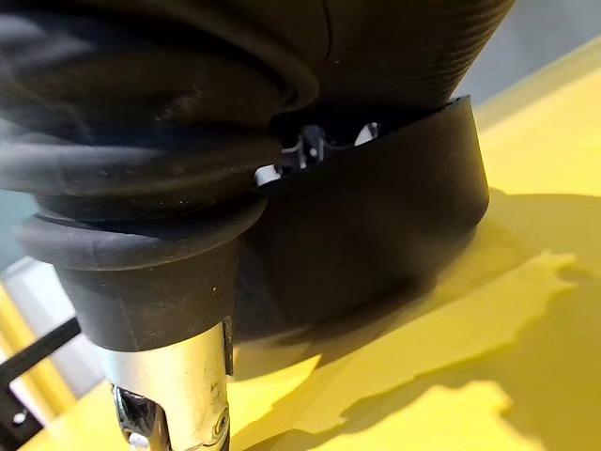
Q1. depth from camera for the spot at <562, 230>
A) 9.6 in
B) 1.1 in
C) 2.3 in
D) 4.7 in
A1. D

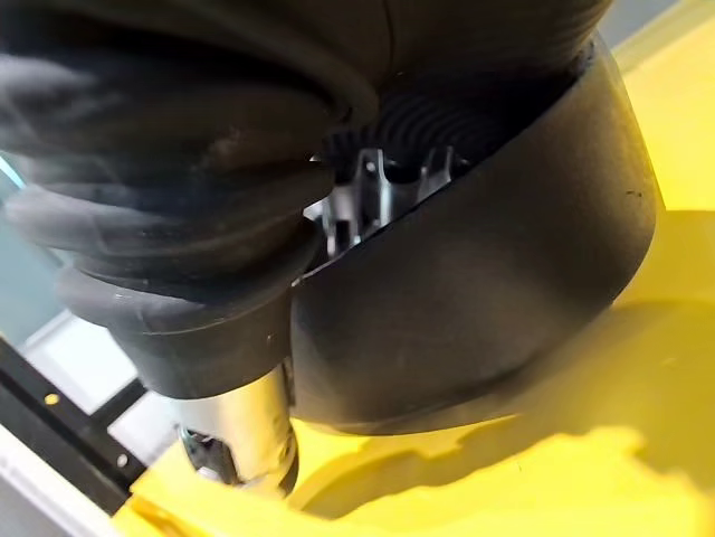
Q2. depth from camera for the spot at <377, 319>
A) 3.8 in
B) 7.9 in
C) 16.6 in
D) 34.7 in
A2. A

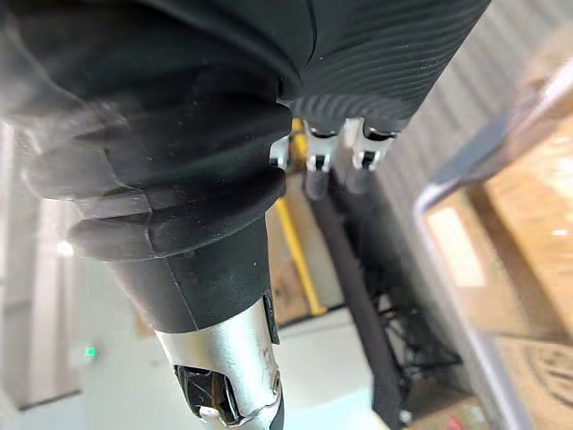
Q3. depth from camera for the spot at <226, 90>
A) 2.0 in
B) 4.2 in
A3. A

